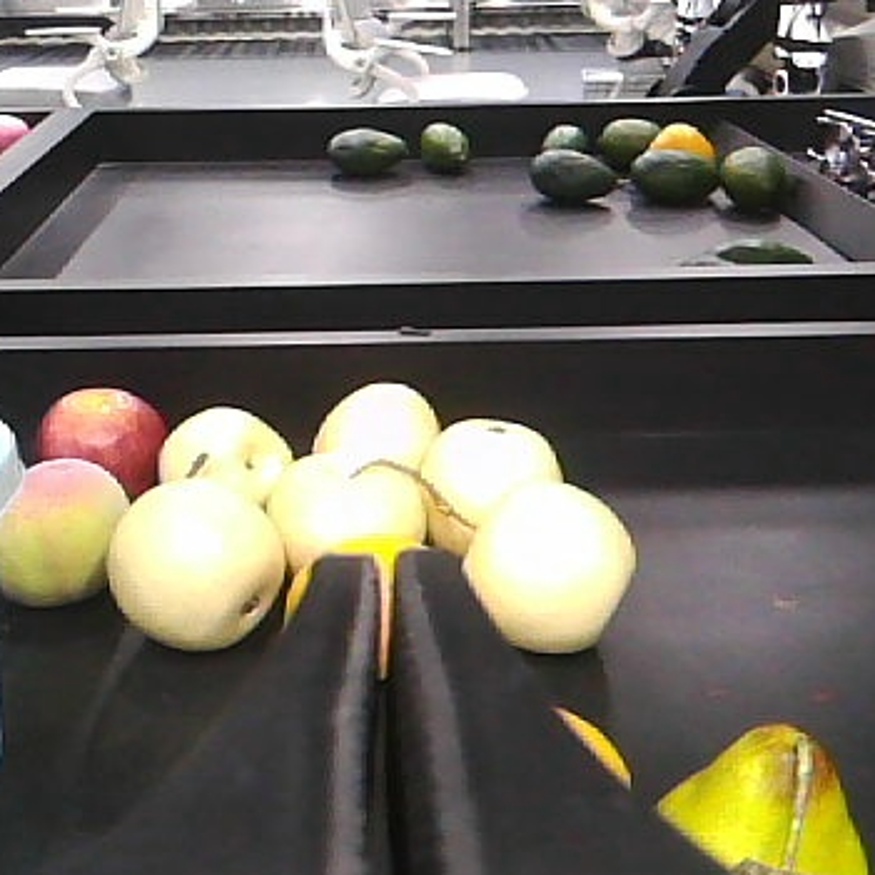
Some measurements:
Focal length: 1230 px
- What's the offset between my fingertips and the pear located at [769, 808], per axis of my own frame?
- right 129 mm, down 214 mm, forward 215 mm
